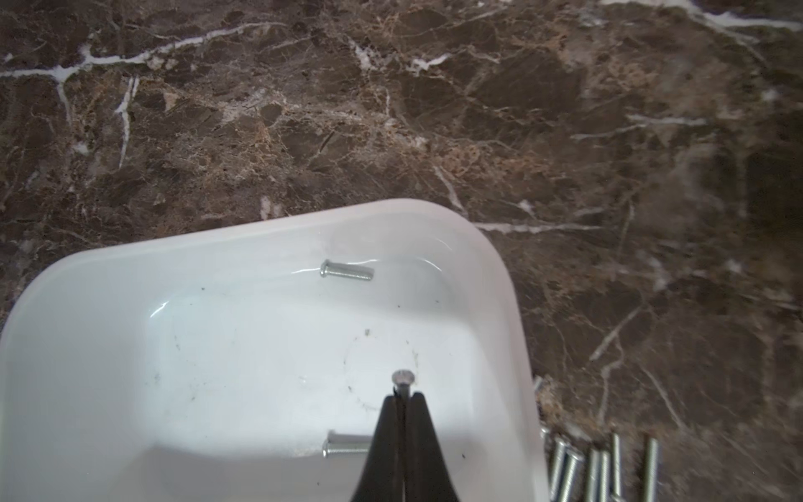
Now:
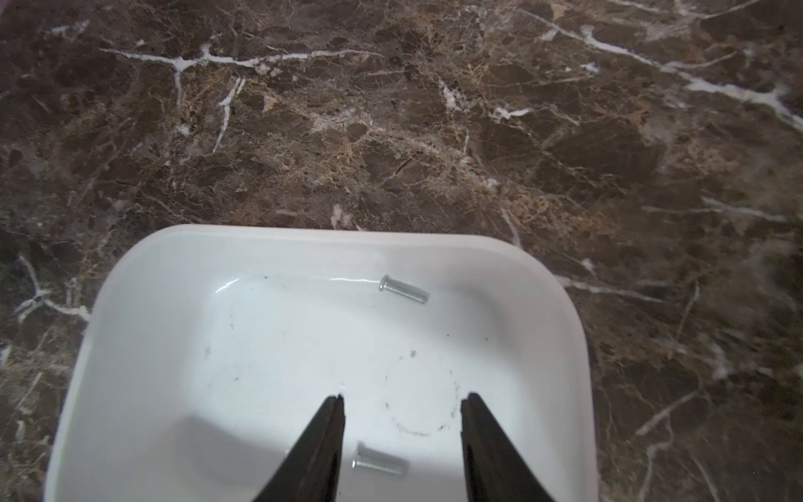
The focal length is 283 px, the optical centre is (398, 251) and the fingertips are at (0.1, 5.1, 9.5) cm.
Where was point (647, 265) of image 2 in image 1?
[582, 194]
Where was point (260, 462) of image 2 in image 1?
[234, 472]
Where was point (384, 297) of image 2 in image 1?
[329, 282]
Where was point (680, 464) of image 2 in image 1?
[632, 378]
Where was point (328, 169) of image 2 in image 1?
[248, 160]
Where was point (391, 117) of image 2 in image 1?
[305, 90]
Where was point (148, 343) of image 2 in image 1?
[79, 386]
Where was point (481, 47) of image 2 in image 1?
out of view
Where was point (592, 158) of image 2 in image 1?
[516, 96]
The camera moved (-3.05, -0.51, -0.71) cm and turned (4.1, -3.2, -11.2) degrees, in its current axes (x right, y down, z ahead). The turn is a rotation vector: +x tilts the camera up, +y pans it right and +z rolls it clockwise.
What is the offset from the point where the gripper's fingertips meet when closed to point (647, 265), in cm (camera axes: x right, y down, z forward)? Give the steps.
In image 1: (582, 194)
Lens distortion: small
With the camera's turn undone = (582, 194) rotated by (-4.1, 3.2, 11.2) degrees = (610, 252)
Shift in x = 610 - 647 = -37 px
Pixels from centre = 610 - 398 = 212 px
Depth = (focal length × move right - pixels from centre × move ahead) / shift = (283 × (-3.05) - 212 × (-0.71)) / (-37) = (-863.15 - (-150.52)) / (-37) = -712.63 / (-37) = 19.3 cm
Right of the camera = (x - centre x) × depth / focal length = (647 - 398) × 19.3 / 283 = 17.0 cm
Down from the camera = (y - centre y) × depth / focal length = (265 - 251) × 19.3 / 283 = 1.0 cm
From the fingertips = (right, down, depth) - fingertips = (17.0, 1.0, 19.3) - (0.1, 5.1, 9.5) = (16.9, -4.1, 9.8) cm
Would the fingertips close on that exact spot? no
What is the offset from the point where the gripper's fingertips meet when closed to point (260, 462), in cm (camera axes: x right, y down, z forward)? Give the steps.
In image 1: (234, 472)
Lens distortion: small
With the camera's turn undone = (234, 472) rotated by (-4.1, 3.2, 11.2) degrees = (204, 461)
Shift in x = 204 - 260 = -56 px
Pixels from centre = 204 - 398 = -194 px
Depth = (focal length × move right - pixels from centre × move ahead) / shift = (283 × (-3.05) - (-194) × (-0.71)) / (-56) = (-863.15 - 137.74) / (-56) = -1000.89 / (-56) = 17.9 cm
Right of the camera ≈ -8.7 cm
Down from the camera ≈ 12.5 cm
From the fingertips = (right, down, depth) - fingertips = (-8.7, 12.5, 17.9) - (0.1, 5.1, 9.5) = (-8.8, 7.4, 8.4) cm
Would the fingertips close on that exact spot? no
